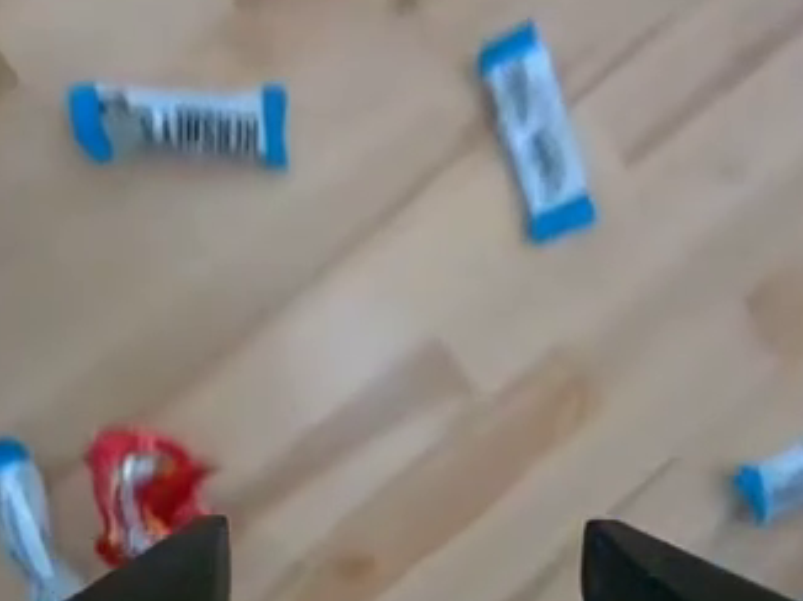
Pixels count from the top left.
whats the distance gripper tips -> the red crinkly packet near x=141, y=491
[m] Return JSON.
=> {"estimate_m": 0.254}
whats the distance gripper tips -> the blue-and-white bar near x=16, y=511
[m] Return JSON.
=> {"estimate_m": 0.271}
